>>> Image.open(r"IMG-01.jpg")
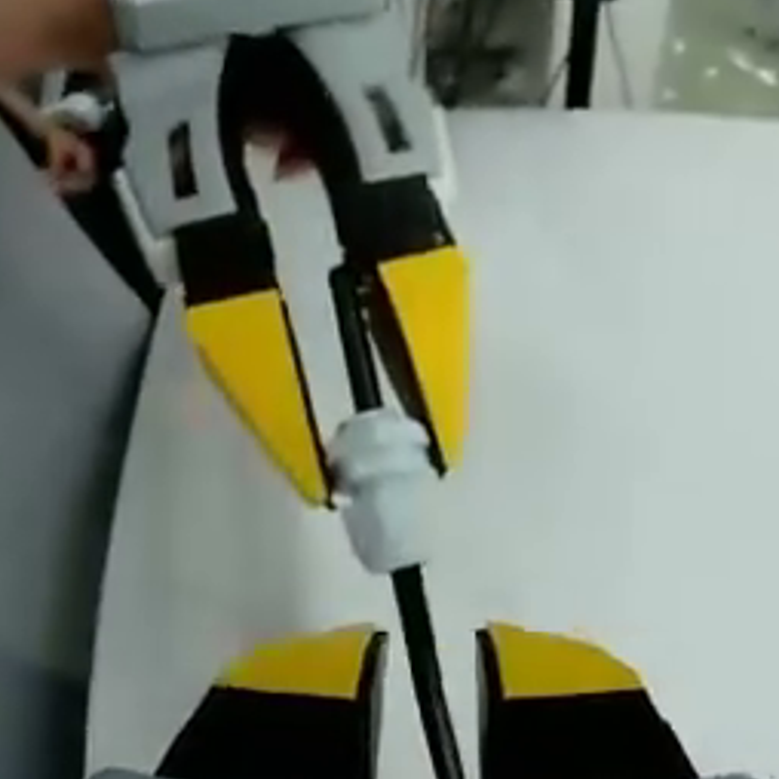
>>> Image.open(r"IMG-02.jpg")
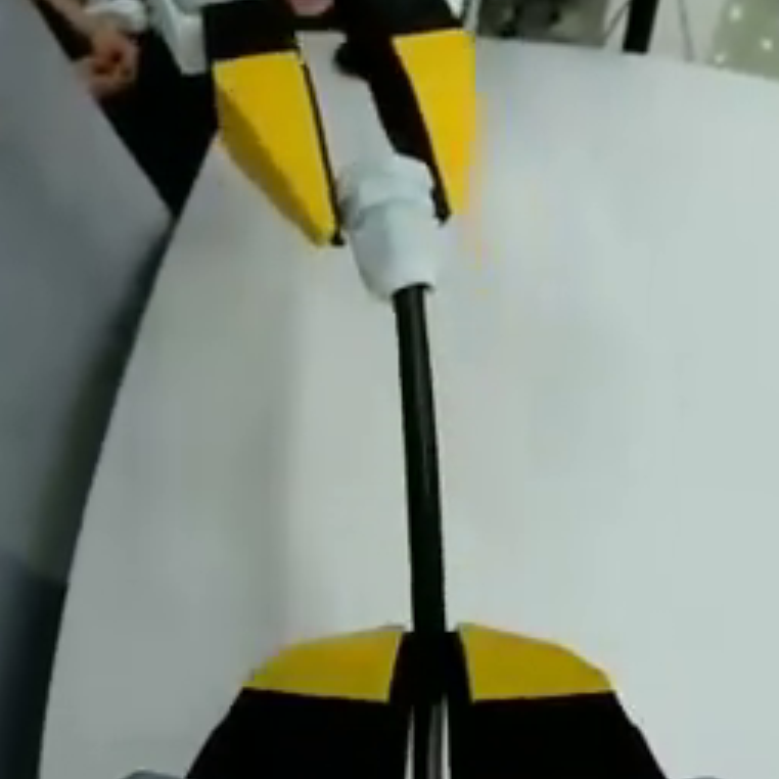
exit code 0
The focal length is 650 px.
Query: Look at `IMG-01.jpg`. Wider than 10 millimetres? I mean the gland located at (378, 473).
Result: Yes.
